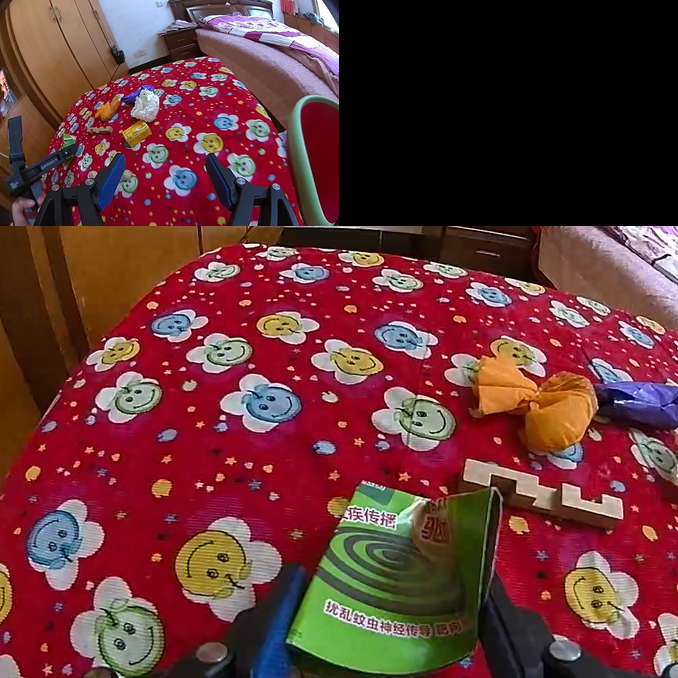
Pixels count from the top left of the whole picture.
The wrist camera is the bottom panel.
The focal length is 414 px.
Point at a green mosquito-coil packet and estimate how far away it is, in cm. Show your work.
Location: (398, 580)
Edges: (319, 560), (484, 592)
Span in the image = √((484 − 319)² + (592 − 560)²) = 168 px
Actual span ≈ 4.4 cm
Distance from the camera = focal length × actual span / span in the image = 414 × 4.4 / 168 = 10.8 cm
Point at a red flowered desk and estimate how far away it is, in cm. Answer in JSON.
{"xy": [237, 453], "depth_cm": 16.9}
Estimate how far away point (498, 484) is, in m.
0.170
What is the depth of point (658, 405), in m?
0.211
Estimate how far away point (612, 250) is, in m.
1.061
